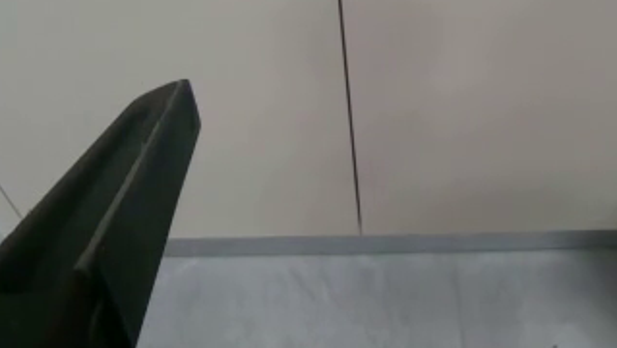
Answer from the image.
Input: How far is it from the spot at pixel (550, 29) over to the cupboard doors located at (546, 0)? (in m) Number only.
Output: 0.031
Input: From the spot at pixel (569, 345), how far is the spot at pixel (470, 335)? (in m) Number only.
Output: 0.120
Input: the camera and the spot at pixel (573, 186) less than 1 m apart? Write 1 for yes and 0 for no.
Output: 1
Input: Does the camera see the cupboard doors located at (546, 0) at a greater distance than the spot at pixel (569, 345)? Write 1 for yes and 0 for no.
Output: 0
